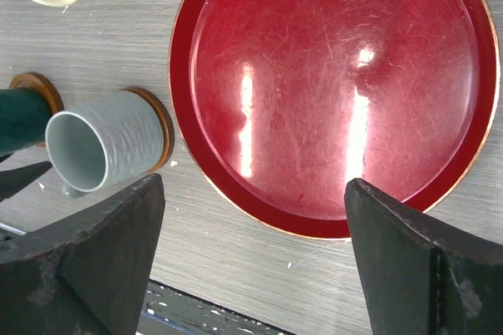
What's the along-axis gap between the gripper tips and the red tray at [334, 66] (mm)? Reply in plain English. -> Something like 184 mm.
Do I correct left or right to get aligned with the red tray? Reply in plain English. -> That's right.
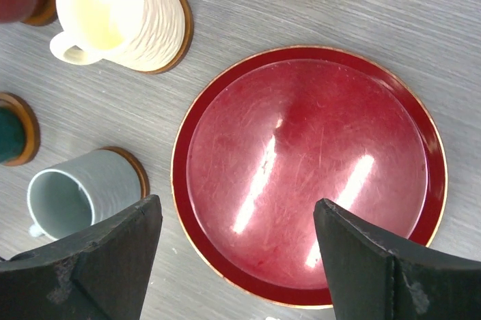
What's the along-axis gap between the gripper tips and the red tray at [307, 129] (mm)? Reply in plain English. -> Something like 168 mm.
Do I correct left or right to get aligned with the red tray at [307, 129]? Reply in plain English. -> That's right.
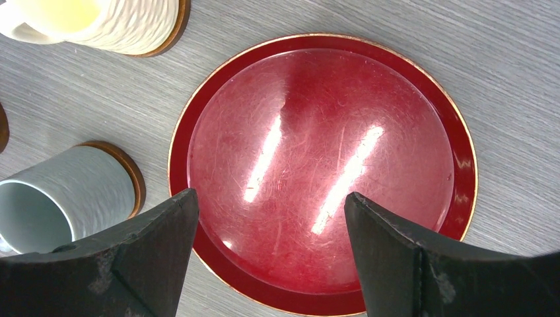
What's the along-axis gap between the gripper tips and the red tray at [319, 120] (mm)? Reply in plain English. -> Something like 131 mm.
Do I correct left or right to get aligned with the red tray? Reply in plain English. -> That's right.
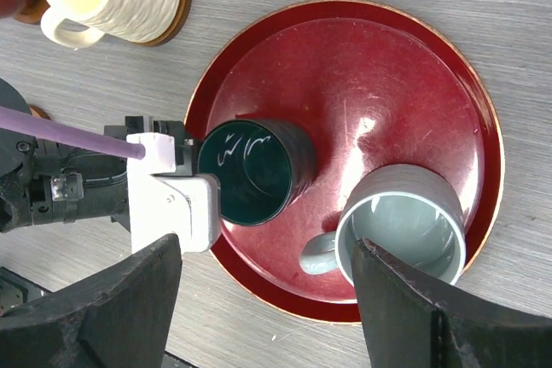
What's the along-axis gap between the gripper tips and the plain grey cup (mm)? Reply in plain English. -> Something like 121 mm.
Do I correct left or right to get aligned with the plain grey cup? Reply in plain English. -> That's right.
